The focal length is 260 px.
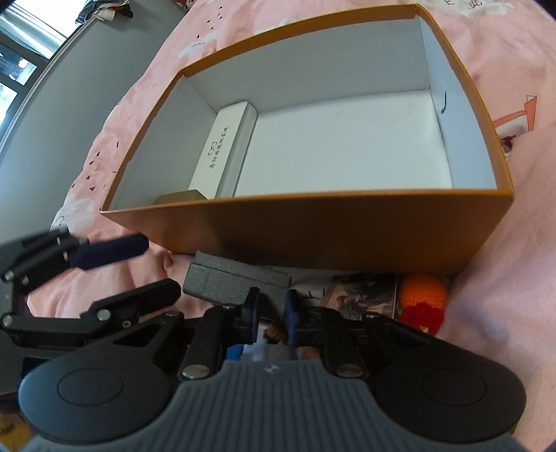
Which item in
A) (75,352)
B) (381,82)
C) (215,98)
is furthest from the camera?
(215,98)

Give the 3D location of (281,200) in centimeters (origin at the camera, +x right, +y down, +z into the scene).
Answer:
(0.3, -1.5, 11.5)

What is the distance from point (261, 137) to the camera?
0.320 meters

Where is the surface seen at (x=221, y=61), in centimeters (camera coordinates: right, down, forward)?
(-6.3, -20.7, 26.0)

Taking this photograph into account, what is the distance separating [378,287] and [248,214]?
4.55 inches

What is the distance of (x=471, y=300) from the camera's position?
119 millimetres

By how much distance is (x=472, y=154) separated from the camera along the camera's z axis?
0.401 feet

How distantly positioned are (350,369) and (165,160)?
28.8cm

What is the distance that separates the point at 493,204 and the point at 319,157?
0.207 meters

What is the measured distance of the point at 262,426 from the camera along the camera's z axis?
0.127 ft

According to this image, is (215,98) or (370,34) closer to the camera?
(370,34)

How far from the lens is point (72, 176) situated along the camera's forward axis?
1065mm

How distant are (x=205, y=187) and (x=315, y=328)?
0.230 metres

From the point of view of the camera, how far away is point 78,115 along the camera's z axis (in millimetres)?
1018

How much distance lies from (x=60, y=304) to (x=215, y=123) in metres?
0.316

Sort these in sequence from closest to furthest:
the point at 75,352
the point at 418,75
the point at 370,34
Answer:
the point at 75,352, the point at 370,34, the point at 418,75

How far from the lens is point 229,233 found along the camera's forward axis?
17.1 cm

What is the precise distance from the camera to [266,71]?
267mm

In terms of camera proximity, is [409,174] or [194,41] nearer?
[409,174]

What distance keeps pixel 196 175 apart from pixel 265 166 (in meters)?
0.084

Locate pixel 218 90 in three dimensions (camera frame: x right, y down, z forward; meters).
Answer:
(-0.075, -0.192, 0.308)

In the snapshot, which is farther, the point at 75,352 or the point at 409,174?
the point at 409,174

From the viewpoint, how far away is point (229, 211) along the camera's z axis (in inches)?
5.41
